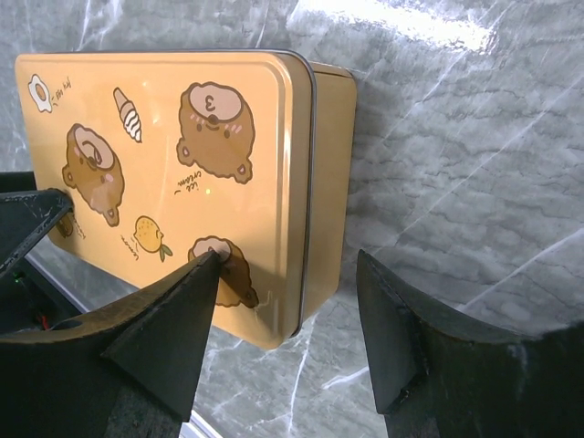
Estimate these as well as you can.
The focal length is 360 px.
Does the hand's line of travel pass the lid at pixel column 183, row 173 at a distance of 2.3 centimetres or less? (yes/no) No
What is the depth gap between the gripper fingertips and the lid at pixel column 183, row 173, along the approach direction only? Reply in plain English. The fingertips would draw even with the lid at pixel column 183, row 173 after a forward move of 2.5 centimetres.
